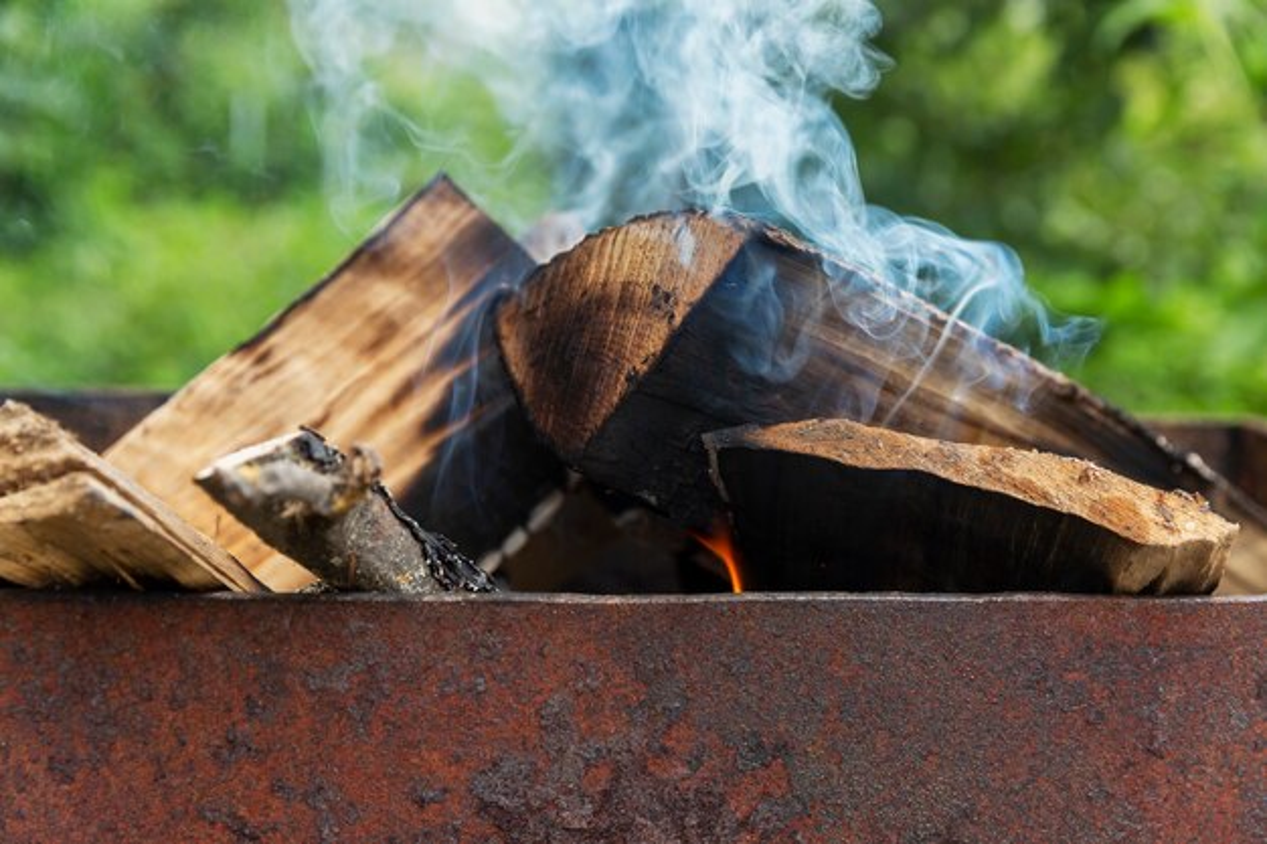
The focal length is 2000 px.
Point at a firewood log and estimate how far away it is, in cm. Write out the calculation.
Position in the image: (952, 517)
Opposite edges: (721, 488), (1227, 549)
Apparent span = √((1227 − 721)² + (549 − 488)²) = 510 px
Physical span ≈ 22.0 cm
Depth = focal length × physical span / apparent span = 2000 × 22.0 / 510 = 86.3 cm
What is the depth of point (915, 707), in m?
0.827
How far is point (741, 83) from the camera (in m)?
1.138
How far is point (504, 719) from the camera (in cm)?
81.3
